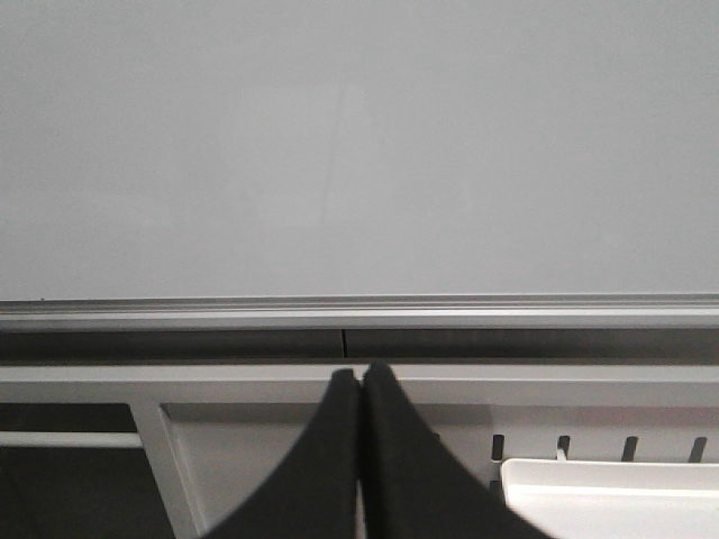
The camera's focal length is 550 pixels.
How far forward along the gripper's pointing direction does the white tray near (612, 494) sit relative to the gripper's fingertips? 17.2 cm
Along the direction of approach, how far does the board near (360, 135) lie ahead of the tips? 16.7 cm
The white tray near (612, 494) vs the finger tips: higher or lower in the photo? lower
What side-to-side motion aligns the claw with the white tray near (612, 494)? right 15.8 cm
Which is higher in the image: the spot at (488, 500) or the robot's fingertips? the robot's fingertips
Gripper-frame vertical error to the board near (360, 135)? up 3.4 cm
